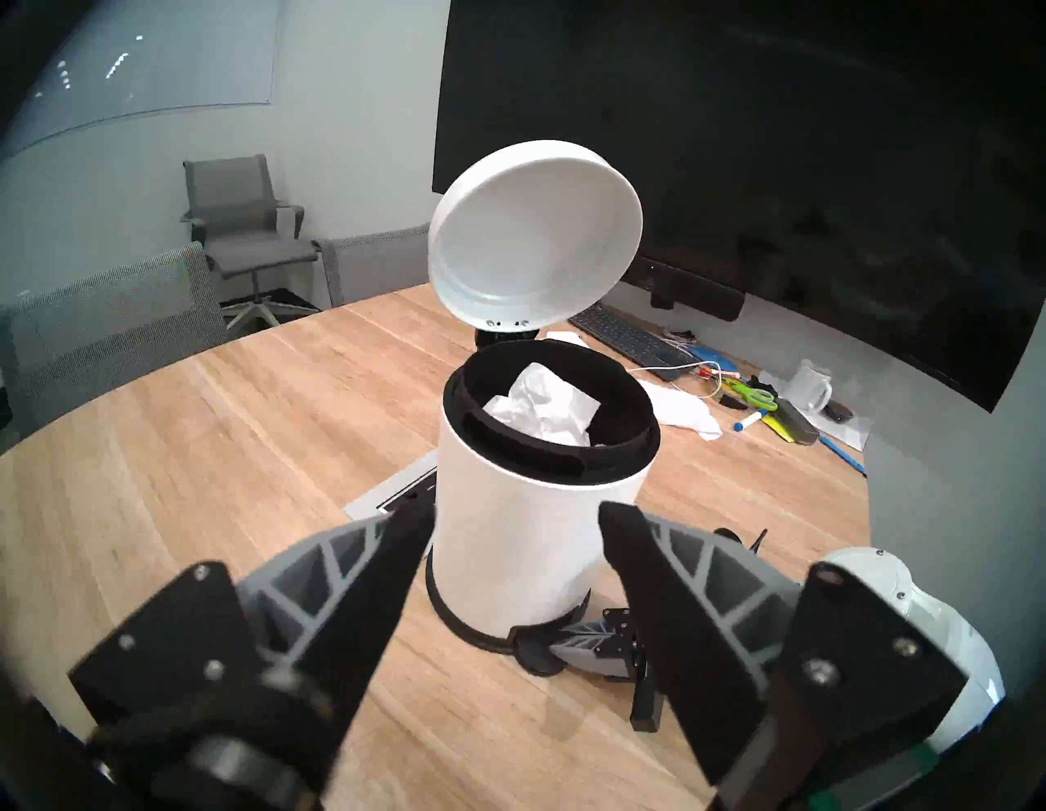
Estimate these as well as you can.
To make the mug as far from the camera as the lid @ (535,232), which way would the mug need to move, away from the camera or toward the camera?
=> Toward the camera.
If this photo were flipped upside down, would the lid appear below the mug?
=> Yes.
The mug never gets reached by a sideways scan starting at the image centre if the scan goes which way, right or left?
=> Left.
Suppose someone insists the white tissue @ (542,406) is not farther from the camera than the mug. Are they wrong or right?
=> Right.
